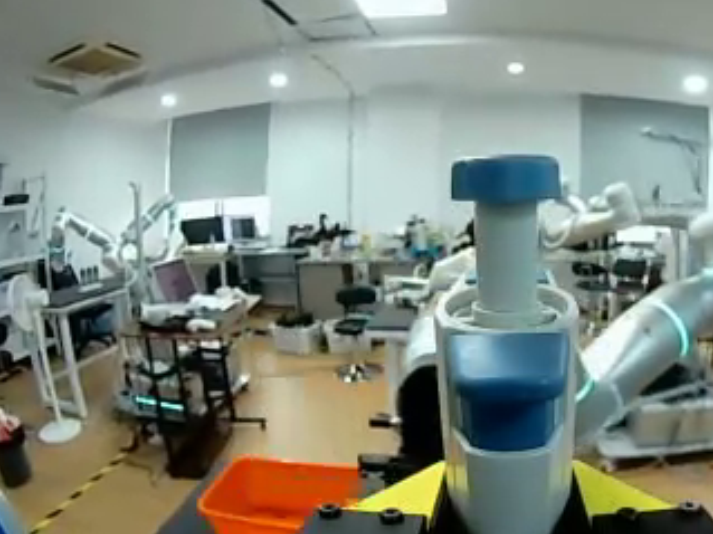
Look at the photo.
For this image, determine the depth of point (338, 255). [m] 4.34 metres
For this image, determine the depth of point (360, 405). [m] 2.89 metres
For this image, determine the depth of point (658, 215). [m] 1.67 metres
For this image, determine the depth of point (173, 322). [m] 2.03 metres
